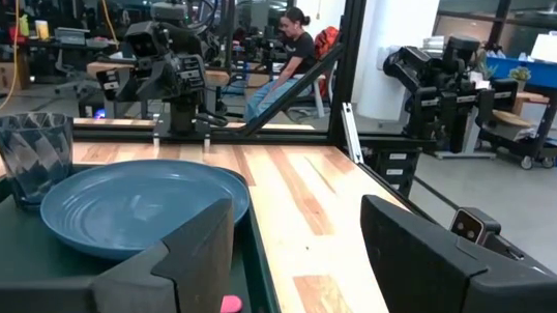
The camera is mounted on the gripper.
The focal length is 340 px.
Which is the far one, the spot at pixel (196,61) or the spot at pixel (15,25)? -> spot at pixel (15,25)
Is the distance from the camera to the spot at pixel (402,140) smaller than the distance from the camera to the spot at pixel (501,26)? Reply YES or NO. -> YES
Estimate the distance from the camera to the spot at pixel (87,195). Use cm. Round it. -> 45
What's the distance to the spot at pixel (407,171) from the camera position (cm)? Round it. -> 92
